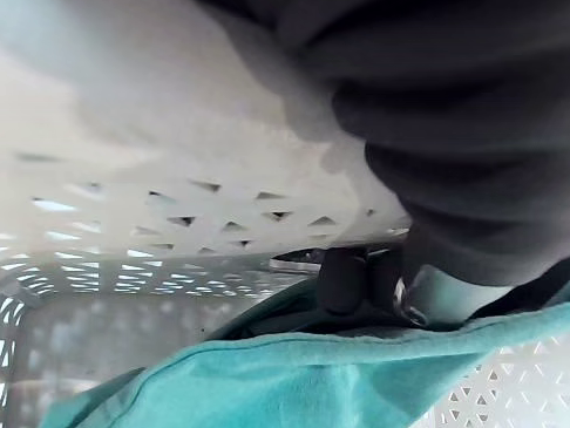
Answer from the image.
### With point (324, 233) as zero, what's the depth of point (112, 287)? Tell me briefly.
7.5 centimetres, approximately.

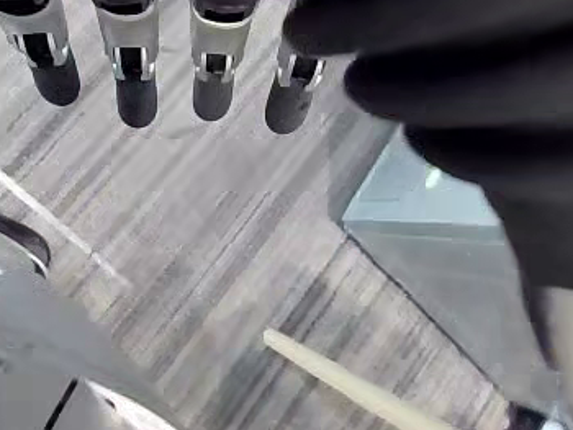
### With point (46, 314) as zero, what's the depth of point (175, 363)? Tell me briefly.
45.0 centimetres, approximately.

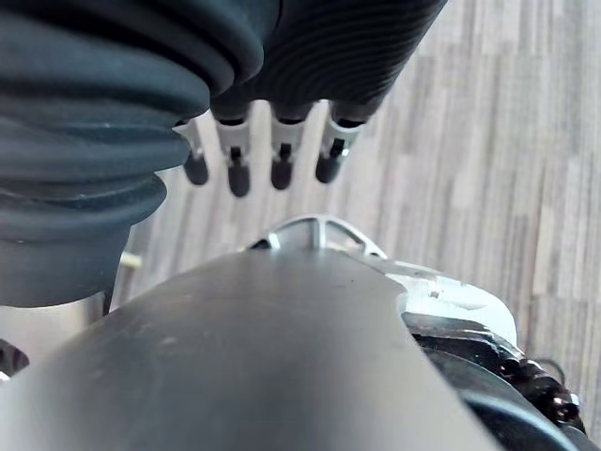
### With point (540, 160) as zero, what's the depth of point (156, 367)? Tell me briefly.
-48.0 centimetres, approximately.

